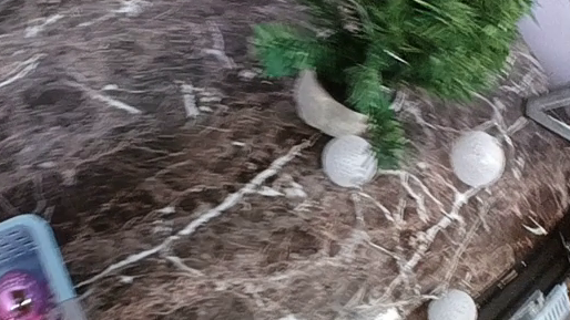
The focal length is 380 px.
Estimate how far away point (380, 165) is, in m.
0.27
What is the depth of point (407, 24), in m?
0.19
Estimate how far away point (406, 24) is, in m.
0.19
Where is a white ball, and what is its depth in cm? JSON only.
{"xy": [453, 311], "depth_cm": 31.4}
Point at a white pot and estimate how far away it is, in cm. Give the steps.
Position in the image: (319, 112)
Edges: (295, 85), (353, 134)
Size in the image = √((353 - 295)² + (134 - 85)²) = 76 px
True size ≈ 7.4 cm
Distance = focal length × true size / size in the image = 380 × 7.4 / 76 = 37.0 cm
